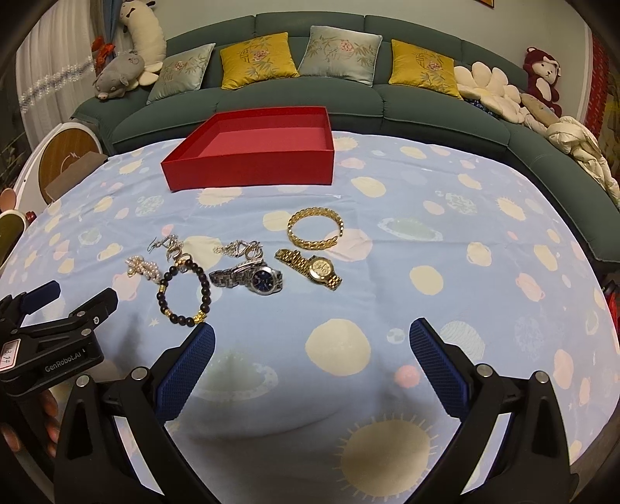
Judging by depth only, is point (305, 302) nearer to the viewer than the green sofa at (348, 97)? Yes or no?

Yes

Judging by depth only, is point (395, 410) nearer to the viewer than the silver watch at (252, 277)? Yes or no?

Yes

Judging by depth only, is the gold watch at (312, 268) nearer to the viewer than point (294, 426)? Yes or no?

No

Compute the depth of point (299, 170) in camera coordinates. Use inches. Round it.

11in

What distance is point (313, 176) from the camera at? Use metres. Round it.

0.29m

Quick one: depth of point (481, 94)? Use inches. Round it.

34in

